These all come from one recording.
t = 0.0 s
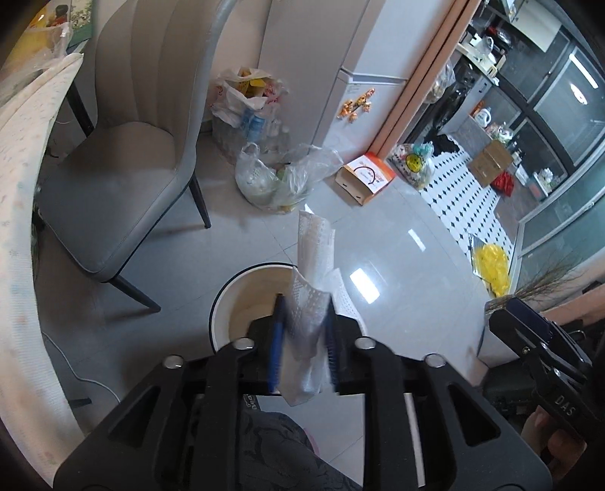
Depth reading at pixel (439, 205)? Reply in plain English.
Looks like 133.2 cm.
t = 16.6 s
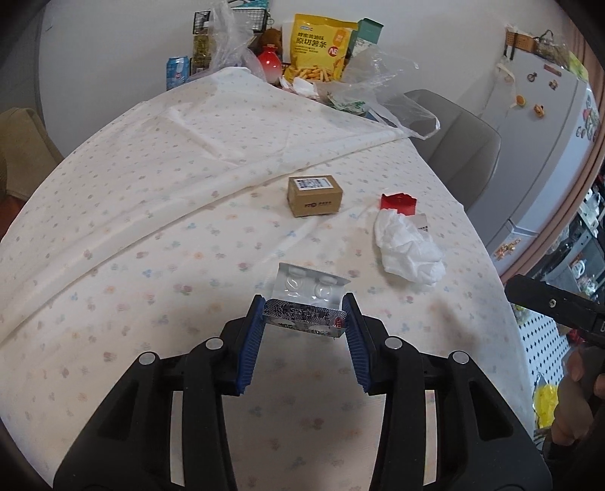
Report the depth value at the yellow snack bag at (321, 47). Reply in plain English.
I'd say 53.5 cm.
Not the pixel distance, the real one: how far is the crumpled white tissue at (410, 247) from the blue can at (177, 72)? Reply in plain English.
It comes to 65.2 cm.
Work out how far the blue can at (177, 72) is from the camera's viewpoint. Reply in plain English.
About 41.6 cm from the camera.
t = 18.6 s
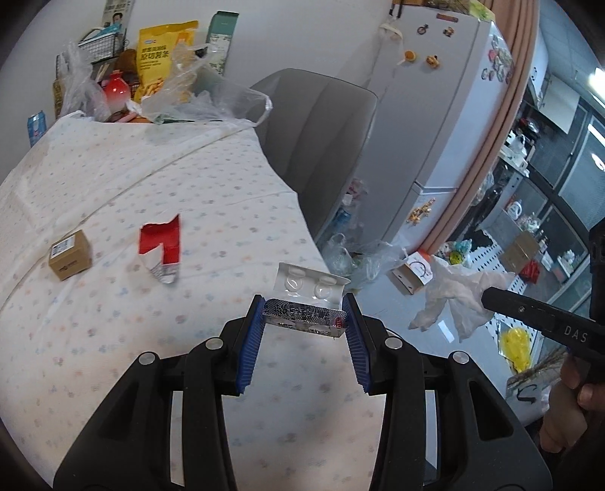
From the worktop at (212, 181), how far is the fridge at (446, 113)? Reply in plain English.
About 89.5 cm.
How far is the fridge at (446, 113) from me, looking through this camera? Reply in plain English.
The fridge at (446, 113) sits about 68.1 cm away.
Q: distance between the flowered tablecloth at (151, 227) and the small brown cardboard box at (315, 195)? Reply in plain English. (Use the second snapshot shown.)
Looks like 14.8 cm.
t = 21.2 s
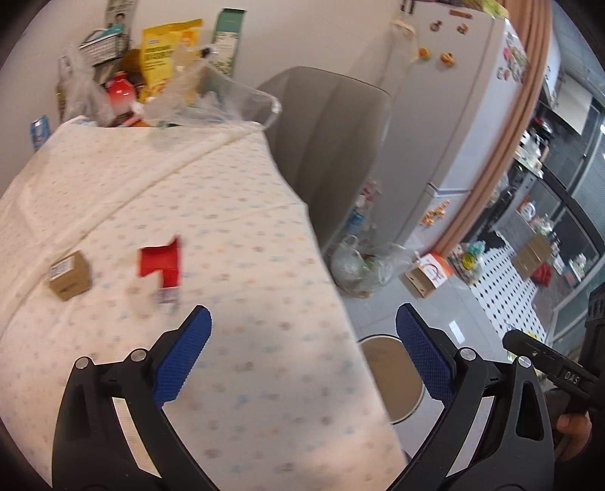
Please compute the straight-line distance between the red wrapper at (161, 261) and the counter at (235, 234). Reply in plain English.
I get 8.6 cm.
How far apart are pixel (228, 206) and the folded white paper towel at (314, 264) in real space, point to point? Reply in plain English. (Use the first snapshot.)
Just about 90.0 cm.
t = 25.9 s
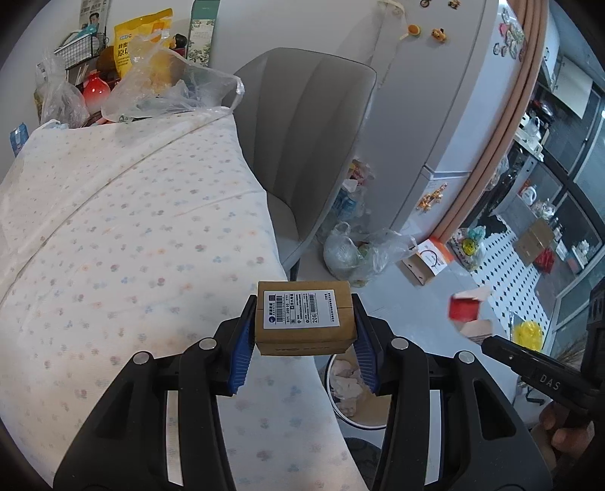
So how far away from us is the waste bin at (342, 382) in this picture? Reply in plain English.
I'd say 59.5 cm.
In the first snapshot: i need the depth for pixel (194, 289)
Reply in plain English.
It's roughly 74.6 cm from the lens.
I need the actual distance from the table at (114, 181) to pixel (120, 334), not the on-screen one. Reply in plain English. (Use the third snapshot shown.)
About 20.7 cm, straight-line.
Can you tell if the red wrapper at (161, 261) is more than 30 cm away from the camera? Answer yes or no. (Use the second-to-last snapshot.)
No.
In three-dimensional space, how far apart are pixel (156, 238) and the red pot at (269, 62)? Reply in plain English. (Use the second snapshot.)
Straight line: 65.3 cm.
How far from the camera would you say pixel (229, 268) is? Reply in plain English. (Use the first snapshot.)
Somewhere near 81.8 cm.
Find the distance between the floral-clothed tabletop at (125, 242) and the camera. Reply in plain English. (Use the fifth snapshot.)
It's roughly 18.1 cm from the lens.
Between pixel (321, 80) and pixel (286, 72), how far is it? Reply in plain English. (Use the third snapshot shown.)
Looks like 13.2 cm.
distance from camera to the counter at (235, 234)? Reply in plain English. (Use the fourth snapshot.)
24.7 cm from the camera.
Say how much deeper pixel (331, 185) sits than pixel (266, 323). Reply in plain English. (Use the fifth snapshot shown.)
Pixel (331, 185) sits 41.7 cm further back.
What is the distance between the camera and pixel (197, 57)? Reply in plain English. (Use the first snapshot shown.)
Somewhere near 27.4 cm.
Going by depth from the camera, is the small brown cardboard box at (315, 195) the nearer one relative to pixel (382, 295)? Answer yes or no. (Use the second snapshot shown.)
No.
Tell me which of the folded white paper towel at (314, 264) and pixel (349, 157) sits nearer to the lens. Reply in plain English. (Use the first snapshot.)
It looks like the folded white paper towel at (314, 264) is nearer.
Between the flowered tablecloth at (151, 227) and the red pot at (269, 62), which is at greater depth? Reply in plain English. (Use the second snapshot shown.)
Probably the red pot.
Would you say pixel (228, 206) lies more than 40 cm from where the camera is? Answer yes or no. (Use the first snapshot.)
Yes.
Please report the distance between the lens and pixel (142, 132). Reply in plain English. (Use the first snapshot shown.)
Around 47.2 cm.
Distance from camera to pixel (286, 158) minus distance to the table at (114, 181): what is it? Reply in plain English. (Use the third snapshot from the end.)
50.2 cm farther.
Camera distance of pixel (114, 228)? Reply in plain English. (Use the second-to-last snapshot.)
I'd say 21.1 cm.
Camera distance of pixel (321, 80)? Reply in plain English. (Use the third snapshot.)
Pixel (321, 80) sits about 61.4 cm away.
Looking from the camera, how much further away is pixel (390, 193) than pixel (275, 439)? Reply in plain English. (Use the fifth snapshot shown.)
89.6 cm.
